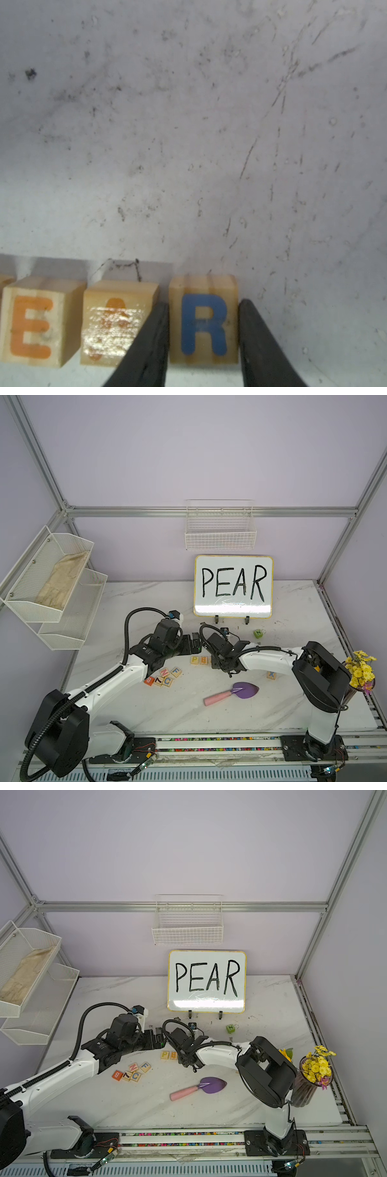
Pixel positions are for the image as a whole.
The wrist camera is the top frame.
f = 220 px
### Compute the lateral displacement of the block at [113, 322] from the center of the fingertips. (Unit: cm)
3.8 centimeters to the left

